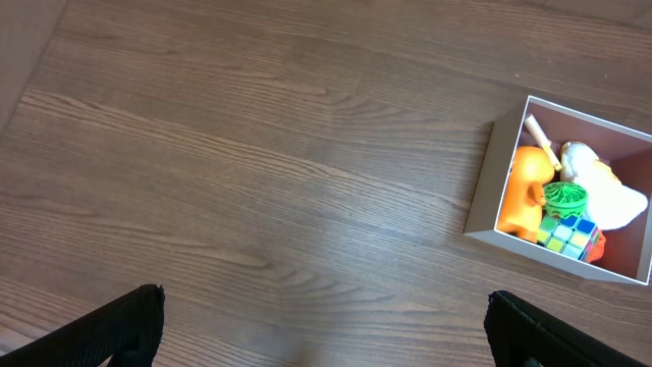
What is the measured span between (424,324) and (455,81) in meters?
0.383

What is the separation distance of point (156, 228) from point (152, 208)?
0.103 feet

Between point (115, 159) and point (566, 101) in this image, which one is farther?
point (566, 101)

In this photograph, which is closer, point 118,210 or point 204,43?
point 118,210

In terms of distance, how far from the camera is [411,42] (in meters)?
0.554

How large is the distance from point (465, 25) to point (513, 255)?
1.267 feet

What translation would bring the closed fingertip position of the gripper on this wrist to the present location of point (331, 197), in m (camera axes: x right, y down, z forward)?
(0.007, -0.015, 0.404)

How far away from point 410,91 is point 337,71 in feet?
0.400

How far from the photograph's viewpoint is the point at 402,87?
537 mm

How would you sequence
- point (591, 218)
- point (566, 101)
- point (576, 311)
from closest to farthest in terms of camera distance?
1. point (591, 218)
2. point (576, 311)
3. point (566, 101)

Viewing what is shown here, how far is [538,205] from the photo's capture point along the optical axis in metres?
0.436

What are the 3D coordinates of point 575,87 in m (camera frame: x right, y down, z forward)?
(0.411, -0.162, 0.544)

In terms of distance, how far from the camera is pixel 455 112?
530mm

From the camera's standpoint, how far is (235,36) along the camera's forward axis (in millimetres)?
551

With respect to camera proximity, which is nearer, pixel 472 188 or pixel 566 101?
pixel 472 188

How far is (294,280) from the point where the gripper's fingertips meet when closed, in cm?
39.5

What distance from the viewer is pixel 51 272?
0.469 meters

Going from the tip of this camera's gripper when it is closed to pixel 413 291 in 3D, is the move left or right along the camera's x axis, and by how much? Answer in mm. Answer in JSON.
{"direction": "right", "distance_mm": 123}

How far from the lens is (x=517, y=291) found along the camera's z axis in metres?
0.477

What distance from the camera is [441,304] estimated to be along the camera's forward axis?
18.56 inches

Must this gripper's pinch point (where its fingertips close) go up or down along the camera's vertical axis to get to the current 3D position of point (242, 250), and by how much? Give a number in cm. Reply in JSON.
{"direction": "down", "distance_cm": 6.2}

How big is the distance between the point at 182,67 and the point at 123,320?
1.789 ft

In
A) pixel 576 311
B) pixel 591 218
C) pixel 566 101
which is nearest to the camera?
pixel 591 218

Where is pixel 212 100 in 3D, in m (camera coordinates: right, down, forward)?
(-0.184, -0.134, 0.527)

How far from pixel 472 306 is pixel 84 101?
0.672m

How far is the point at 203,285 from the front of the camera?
0.470 metres

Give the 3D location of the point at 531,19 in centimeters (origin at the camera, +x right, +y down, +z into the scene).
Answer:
(35.3, -28.5, 56.8)
